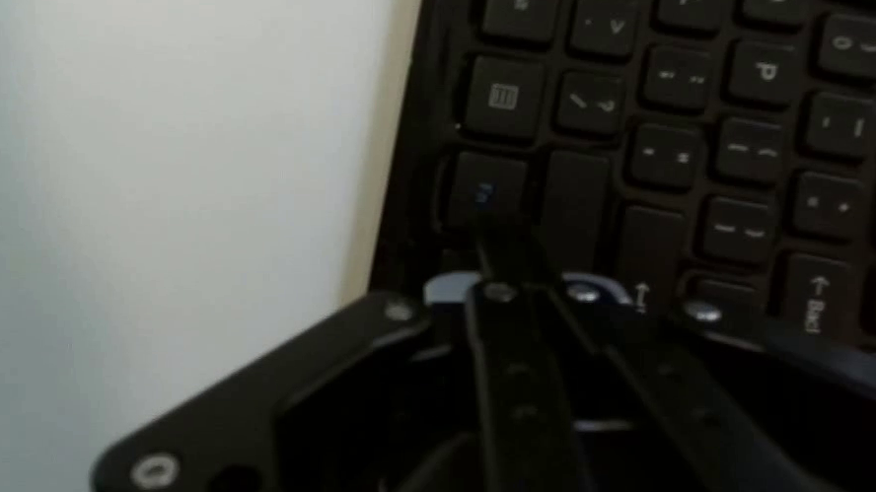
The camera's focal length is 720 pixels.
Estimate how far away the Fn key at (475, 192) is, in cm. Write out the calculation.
True size ≈ 1.7 cm
Edge pixels: (450, 188), (522, 200)
Size in pixels = sqrt((522 - 450)^2 + (200 - 188)^2) = 73 px
Distance = focal length * true size / size in pixels = 720 * 1.7 / 73 = 16.8 cm
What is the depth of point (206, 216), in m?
0.19
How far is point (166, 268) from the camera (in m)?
0.19
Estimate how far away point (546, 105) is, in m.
0.18
